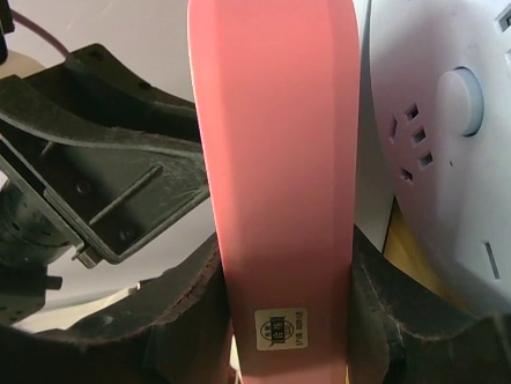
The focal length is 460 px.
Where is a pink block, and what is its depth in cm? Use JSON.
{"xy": [274, 48], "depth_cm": 8.5}
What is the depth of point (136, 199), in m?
0.20
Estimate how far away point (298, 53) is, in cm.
8.5
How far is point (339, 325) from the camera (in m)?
0.12
